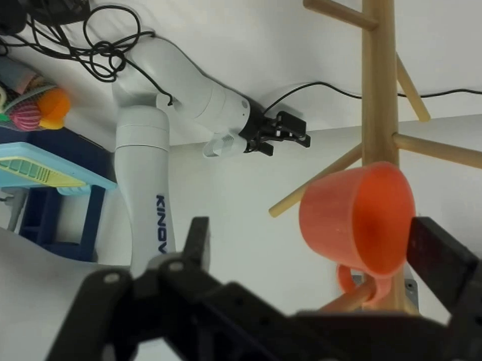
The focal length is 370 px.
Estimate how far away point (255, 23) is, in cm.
46.8
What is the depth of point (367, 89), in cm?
25.8
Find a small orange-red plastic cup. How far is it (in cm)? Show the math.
Position in the image: (358, 204)
Edge pixels: (329, 175), (399, 267)
Apparent size = √((399 - 329)² + (267 - 175)²) = 116 px
Real size ≈ 6.3 cm
Distance from the camera = focal length · real size / apparent size = 370 · 6.3 / 116 = 20.1 cm
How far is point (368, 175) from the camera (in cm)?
19.3
